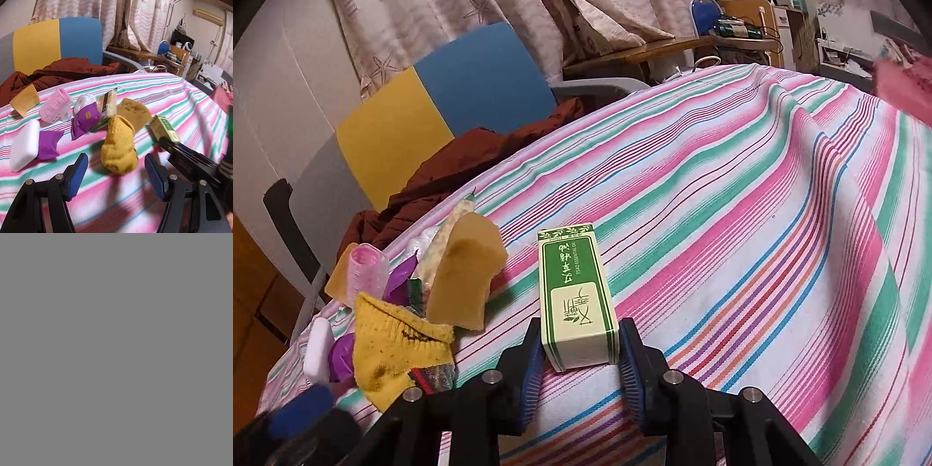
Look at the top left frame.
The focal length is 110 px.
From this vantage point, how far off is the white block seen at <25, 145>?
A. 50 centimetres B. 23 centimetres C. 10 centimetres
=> C. 10 centimetres
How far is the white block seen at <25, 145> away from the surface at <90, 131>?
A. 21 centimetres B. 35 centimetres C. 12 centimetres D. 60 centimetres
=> C. 12 centimetres
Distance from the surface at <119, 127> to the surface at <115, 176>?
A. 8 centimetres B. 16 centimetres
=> A. 8 centimetres
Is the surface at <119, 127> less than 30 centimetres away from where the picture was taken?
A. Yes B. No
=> A. Yes
